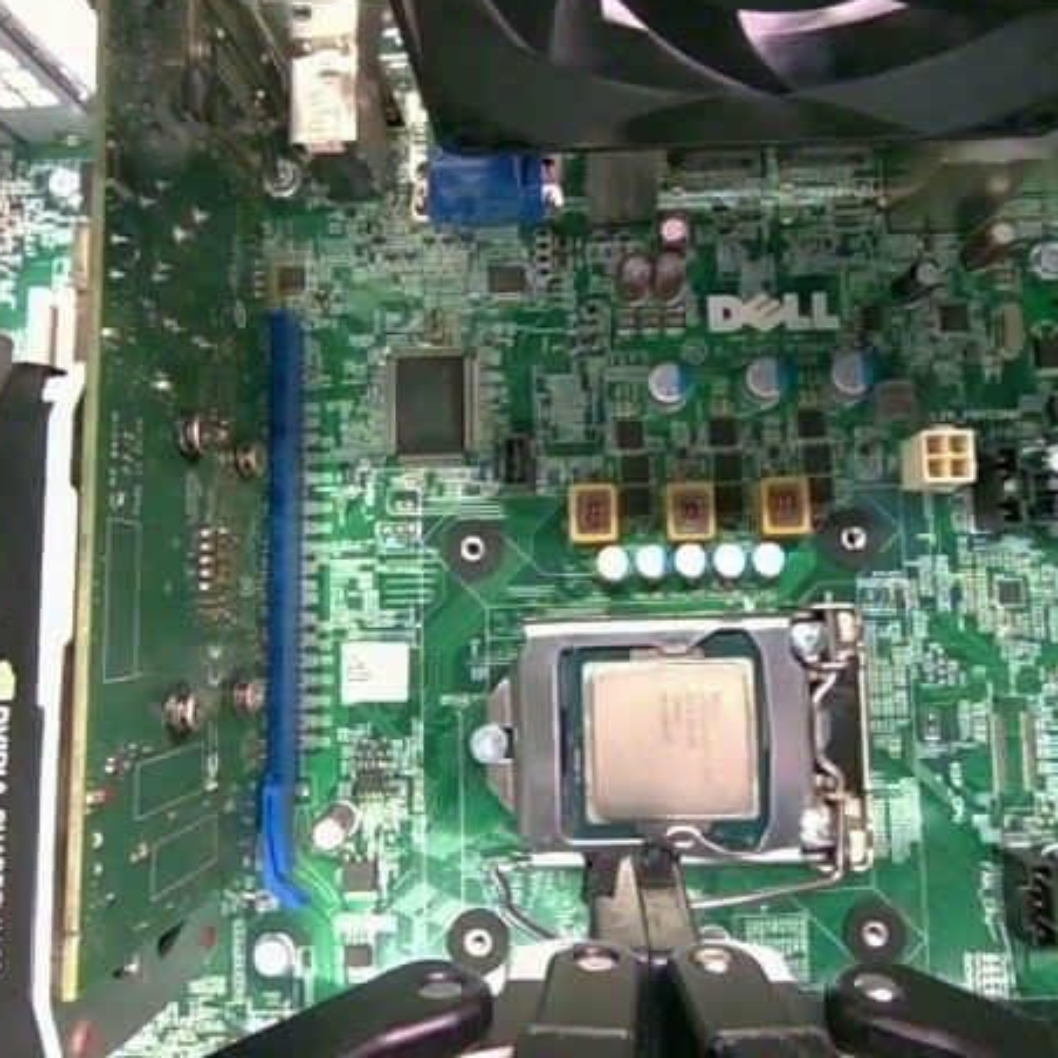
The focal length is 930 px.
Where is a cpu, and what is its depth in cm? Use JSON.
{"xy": [668, 738], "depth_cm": 17.5}
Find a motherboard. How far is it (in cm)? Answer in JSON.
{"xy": [527, 335], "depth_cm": 19.0}
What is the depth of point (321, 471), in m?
0.188
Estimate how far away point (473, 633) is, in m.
0.183
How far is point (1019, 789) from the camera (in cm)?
17.8
